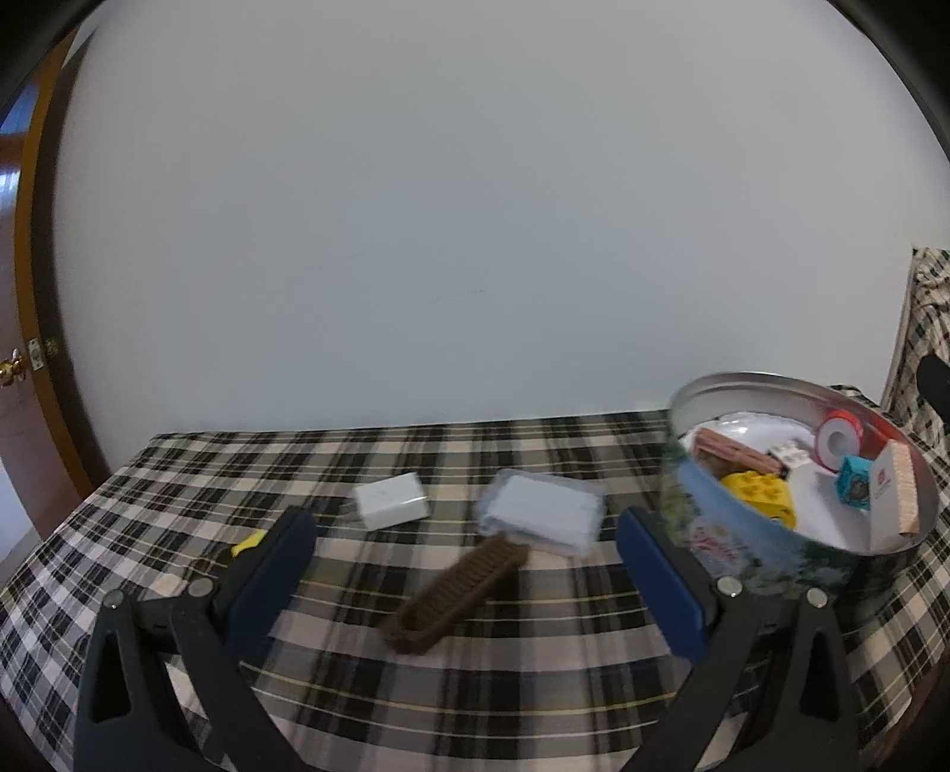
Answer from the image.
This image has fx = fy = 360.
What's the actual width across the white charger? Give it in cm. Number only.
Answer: 4.9
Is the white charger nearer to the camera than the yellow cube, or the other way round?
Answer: yellow cube
